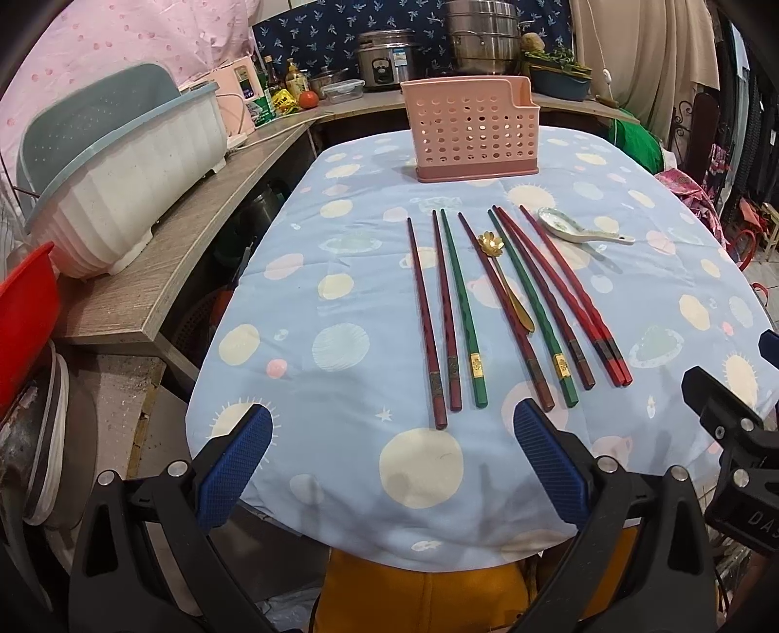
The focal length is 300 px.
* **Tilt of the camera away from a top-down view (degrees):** 40 deg
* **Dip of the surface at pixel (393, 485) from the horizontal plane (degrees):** 0 deg
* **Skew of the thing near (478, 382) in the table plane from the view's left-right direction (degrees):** 90 deg
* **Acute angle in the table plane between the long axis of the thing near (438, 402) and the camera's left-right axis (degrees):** 87 deg
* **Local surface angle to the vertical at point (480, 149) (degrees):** 0 deg
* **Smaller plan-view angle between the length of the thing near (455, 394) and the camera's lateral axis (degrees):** 88 deg
